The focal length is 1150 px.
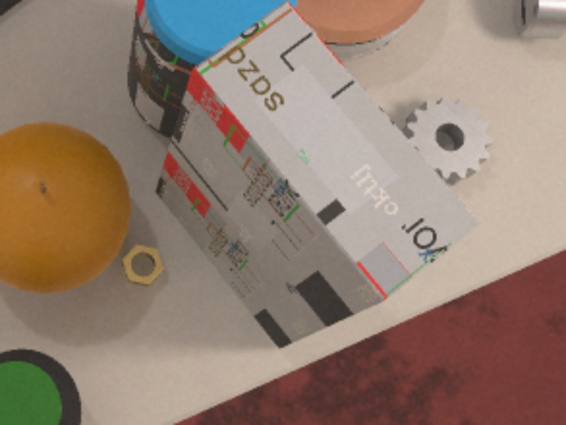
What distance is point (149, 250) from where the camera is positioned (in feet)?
1.662

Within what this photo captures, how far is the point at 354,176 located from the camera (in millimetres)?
348

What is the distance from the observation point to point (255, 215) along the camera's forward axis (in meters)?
0.398

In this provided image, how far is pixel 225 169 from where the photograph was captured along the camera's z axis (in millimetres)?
392

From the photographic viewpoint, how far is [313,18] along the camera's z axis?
0.512 metres

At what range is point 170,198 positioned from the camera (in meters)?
0.499
